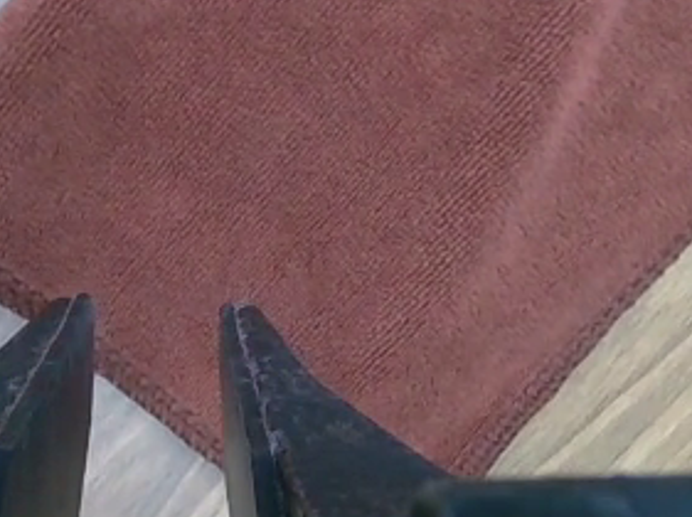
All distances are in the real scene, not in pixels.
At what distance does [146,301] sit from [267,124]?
4.7cm

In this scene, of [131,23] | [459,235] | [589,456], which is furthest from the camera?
[589,456]

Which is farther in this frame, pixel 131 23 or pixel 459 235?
pixel 459 235

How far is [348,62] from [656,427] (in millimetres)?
124

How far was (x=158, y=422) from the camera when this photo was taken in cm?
21.9

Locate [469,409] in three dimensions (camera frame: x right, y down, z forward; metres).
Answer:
(0.028, 0.036, 0.238)

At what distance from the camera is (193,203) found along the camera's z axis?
20.1cm

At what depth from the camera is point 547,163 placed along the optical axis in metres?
0.220

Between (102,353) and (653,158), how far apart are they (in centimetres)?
13.0

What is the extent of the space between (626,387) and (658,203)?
47mm

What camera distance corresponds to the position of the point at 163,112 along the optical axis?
192mm

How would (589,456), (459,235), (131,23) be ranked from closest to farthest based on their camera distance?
(131,23), (459,235), (589,456)

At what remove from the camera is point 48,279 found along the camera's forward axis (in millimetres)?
199

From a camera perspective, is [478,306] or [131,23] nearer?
[131,23]

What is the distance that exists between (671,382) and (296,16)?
13.2 cm

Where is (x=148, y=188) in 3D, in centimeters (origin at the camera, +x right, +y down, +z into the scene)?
(-4.1, -1.5, 19.8)

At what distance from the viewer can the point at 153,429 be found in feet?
0.718

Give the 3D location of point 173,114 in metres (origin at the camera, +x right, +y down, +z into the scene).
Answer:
(-0.035, -0.029, 0.193)

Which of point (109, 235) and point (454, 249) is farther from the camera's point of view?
point (454, 249)

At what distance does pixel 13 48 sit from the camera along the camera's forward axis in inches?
7.10

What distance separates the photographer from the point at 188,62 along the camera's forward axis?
0.624 ft

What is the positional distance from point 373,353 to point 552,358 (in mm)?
44

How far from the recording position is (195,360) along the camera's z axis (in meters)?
0.215
